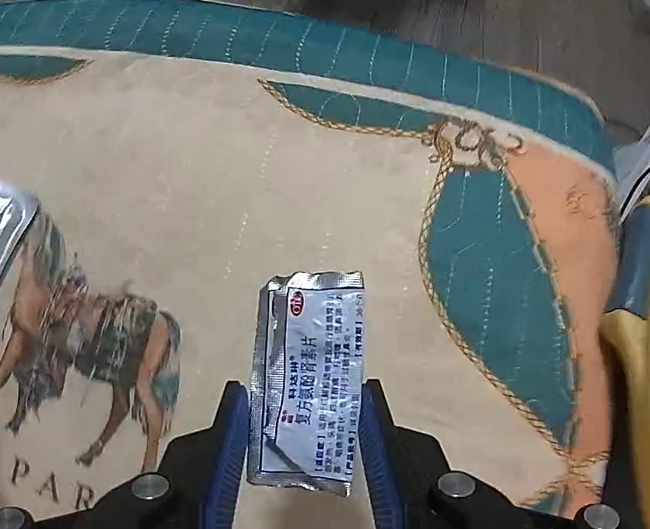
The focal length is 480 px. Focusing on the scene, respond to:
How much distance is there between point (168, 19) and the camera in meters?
0.239

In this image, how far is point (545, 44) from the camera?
0.614 metres

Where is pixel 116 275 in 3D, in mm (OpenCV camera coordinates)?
(-93, 4, 200)

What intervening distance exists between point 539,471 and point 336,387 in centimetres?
12.0

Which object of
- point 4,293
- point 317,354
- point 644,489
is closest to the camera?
point 317,354

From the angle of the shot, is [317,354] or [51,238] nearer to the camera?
[317,354]

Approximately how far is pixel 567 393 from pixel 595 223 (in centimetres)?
9.3

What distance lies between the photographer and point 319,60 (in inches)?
9.27

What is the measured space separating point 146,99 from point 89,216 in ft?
0.227

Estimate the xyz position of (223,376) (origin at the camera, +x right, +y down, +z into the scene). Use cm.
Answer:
(-4.1, 4.6, 18.9)

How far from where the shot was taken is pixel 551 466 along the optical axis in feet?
0.578

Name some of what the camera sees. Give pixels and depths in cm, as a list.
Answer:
- small silver sachet (314, 348): 12.0 cm

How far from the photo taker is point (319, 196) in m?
0.217

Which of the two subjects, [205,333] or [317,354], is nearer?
[317,354]

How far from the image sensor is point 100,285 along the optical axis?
19.8cm

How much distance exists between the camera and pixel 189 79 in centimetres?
23.1

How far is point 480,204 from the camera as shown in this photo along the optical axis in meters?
0.219
